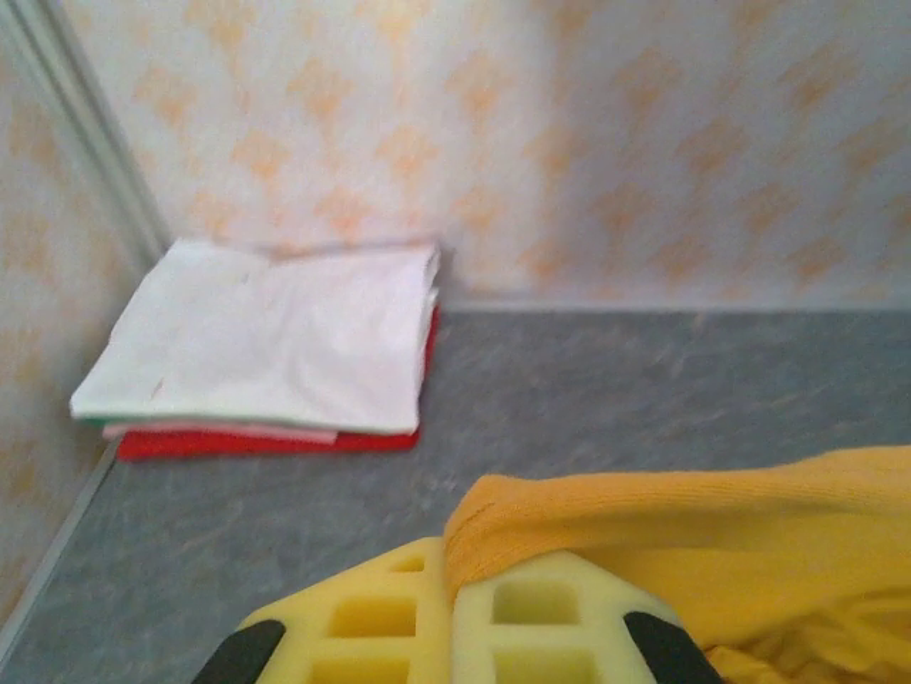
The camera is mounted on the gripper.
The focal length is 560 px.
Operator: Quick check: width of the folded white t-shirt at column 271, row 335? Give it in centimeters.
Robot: That'd be about 30.2 centimeters.
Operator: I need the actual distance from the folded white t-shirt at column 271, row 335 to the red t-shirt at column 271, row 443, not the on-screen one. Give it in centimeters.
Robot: Close to 9.7 centimeters.
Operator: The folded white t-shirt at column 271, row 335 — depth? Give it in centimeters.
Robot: Depth: 50.4 centimeters.
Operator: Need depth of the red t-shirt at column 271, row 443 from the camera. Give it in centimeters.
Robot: Estimated at 47.9 centimeters.
